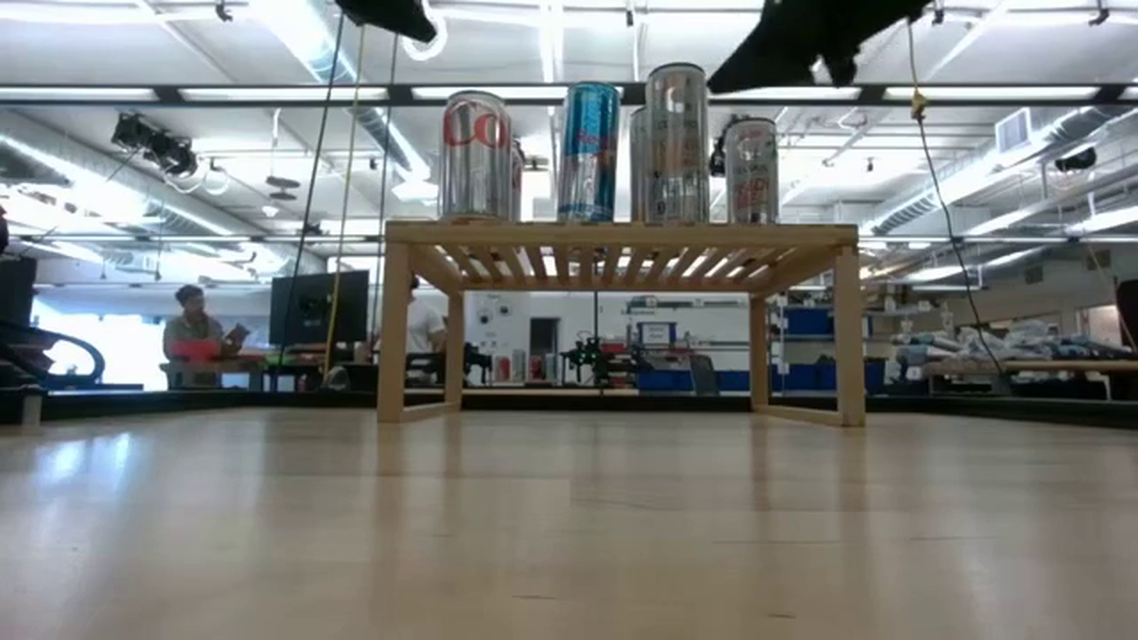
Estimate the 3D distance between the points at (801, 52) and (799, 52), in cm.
0.1
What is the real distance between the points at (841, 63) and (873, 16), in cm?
10.8
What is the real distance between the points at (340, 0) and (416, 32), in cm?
7.8
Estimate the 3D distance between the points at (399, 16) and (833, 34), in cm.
32.2
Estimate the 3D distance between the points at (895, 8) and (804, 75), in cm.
6.9
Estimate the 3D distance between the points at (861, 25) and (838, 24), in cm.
1.6
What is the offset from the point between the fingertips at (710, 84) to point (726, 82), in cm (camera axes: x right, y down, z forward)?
0.9, 0.5, -1.5
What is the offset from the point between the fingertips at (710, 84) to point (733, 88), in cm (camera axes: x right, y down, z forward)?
1.6, 0.6, -0.8
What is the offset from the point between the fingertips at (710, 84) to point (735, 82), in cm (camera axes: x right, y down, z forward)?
1.4, 0.7, -2.0
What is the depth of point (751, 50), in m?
0.430
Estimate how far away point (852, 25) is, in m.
0.385
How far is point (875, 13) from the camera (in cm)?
38.3
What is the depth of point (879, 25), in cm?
39.2
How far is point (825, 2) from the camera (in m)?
0.335
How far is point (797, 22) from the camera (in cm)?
34.2
